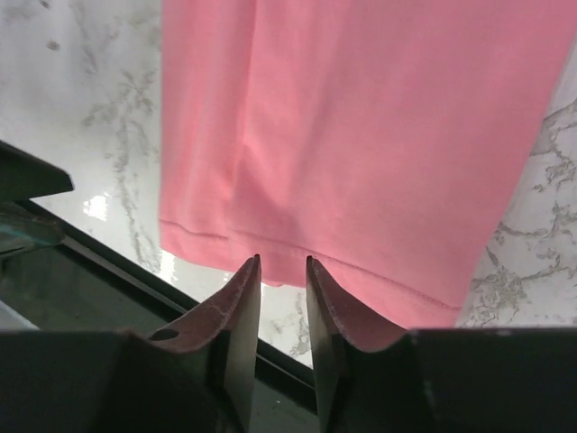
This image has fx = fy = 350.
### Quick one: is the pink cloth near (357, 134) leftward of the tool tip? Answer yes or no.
No.

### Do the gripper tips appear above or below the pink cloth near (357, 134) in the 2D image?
Below.

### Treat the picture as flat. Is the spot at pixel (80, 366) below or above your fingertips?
Below.

